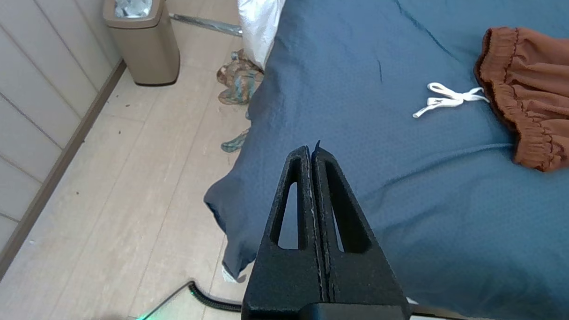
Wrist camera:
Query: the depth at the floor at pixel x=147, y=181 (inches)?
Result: 41.5 inches
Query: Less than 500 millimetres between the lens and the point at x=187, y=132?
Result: No
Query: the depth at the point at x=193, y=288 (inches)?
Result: 34.9 inches
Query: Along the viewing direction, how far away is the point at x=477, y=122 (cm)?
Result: 47.5 centimetres
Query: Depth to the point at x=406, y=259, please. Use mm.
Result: 427 millimetres
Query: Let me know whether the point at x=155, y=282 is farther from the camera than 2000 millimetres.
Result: No
